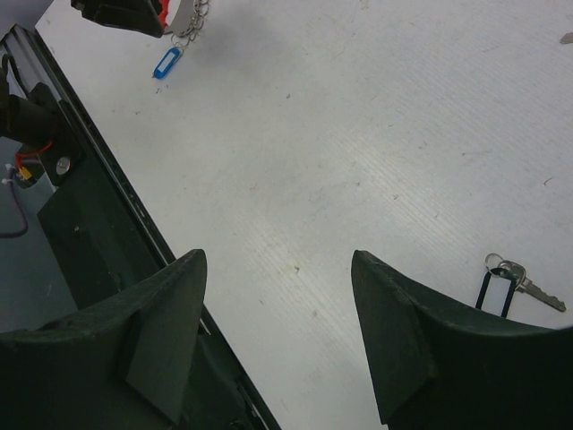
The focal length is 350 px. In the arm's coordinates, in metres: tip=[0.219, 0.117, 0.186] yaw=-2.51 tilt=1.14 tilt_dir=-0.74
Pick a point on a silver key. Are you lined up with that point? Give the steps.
Silver key: at (525, 287)
Going straight down, the gripper lands at: (362, 278)
Offset right in the picture ≈ 0.126 m
Offset up in the picture ≈ -0.009 m
Picture right, in the arm's axes = (cos(yaw), sin(yaw)) = (cos(-2.51), sin(-2.51)) = (-0.807, -0.590)
Picture up, in the arm's axes = (-sin(yaw), cos(yaw)) = (0.590, -0.807)
Move = offset right × picture right + offset up × picture up = 0.126 × (-0.807, -0.590) + (-0.009) × (0.590, -0.807) = (-0.107, -0.067) m
Target = tip + move = (0.219, 0.117) + (-0.107, -0.067) = (0.112, 0.050) m
Length of the move = √((-0.107)² + (-0.067)²) = 0.126 m
Lined up (within 0.02 m)? 0.126 ≥ 0.02, so no
